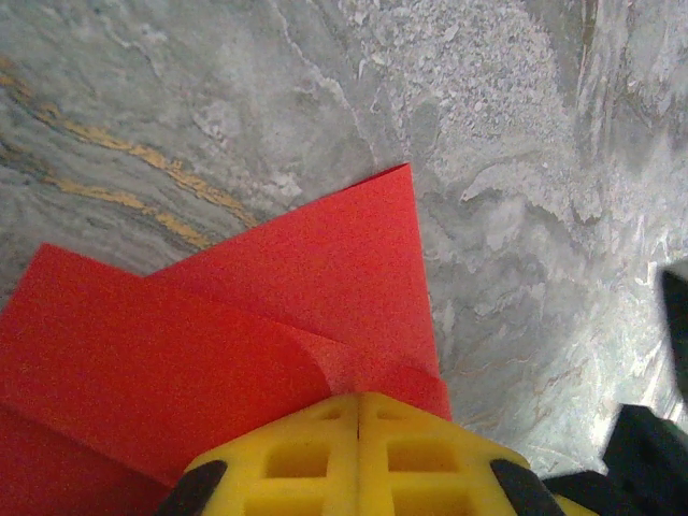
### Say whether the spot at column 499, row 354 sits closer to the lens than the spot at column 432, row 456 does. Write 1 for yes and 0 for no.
0

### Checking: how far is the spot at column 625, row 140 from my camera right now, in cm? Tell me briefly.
Estimated at 20.2 centimetres.

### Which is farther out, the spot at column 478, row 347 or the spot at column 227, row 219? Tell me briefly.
The spot at column 478, row 347 is further away.

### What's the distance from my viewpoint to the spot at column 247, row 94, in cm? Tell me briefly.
I'd say 6.5 centimetres.

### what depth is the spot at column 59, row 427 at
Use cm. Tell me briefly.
That's 5.5 centimetres.

